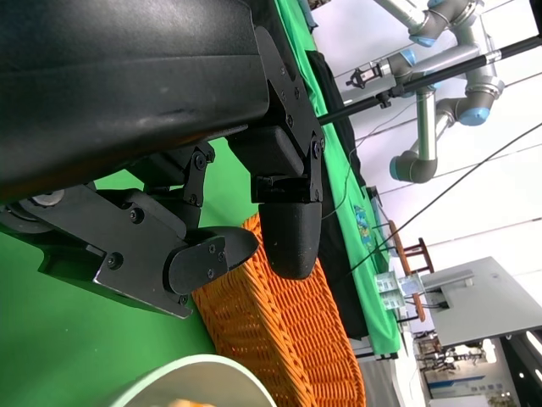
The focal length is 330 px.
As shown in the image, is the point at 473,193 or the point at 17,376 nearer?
the point at 17,376

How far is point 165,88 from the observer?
6.0 cm

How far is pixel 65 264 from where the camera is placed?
8.3cm

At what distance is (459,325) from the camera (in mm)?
1160

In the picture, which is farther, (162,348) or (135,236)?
(162,348)

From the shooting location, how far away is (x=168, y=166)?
0.418ft

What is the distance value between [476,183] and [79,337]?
1896mm

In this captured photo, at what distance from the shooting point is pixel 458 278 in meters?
1.33

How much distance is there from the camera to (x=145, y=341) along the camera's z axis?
0.25 meters

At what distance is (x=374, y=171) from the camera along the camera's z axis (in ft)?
5.98

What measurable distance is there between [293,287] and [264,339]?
16.9 cm

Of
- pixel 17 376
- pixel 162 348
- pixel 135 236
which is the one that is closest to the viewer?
pixel 135 236

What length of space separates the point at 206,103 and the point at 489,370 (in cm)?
572.0

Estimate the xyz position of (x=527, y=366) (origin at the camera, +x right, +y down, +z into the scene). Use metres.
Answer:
(3.461, 2.242, 4.511)

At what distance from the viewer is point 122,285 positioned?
82mm

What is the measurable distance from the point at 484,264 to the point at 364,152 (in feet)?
2.61

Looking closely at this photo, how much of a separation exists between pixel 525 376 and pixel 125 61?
6.14 m

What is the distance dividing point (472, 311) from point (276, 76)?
4.472 ft

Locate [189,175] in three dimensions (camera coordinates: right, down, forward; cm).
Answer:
(-3.6, -1.2, 13.5)

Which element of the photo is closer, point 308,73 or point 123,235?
point 123,235

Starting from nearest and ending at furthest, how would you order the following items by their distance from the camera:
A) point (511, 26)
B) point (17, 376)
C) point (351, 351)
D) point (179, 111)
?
point (179, 111), point (17, 376), point (351, 351), point (511, 26)

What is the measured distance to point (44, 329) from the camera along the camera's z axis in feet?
0.61

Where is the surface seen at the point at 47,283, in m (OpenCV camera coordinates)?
(-0.138, 0.048, 0.196)
